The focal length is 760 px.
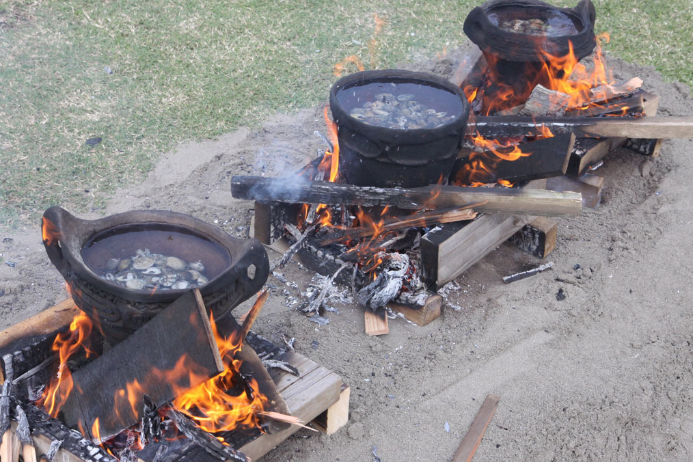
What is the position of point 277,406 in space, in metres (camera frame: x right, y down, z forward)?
(-0.28, 0.70, 3.06)

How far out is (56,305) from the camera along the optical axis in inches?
134

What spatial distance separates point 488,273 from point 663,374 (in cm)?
109

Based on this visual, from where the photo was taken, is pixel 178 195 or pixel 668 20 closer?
pixel 178 195

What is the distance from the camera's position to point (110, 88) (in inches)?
235

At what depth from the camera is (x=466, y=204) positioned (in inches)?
167

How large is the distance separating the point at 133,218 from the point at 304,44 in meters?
4.00

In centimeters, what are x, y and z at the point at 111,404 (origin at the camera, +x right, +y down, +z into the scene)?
(-91, 68, 295)

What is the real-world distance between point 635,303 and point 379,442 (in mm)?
1844

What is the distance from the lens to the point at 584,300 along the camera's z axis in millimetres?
4378

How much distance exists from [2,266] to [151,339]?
184 centimetres

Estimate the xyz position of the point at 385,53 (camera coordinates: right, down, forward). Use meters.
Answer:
(0.35, -1.59, 6.83)

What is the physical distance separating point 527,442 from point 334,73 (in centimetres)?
387

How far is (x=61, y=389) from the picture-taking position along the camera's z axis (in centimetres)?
312

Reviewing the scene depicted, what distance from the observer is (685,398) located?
3.81 metres

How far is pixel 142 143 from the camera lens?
544 cm

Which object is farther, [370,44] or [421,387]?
[370,44]

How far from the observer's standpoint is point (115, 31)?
6724 millimetres

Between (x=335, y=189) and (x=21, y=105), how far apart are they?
2.87 metres

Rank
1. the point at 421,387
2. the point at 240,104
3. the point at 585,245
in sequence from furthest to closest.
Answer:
the point at 240,104 → the point at 585,245 → the point at 421,387

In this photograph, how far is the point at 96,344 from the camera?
10.9 feet

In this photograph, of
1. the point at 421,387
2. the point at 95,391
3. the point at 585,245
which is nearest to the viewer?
the point at 95,391

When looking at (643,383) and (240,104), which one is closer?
(643,383)
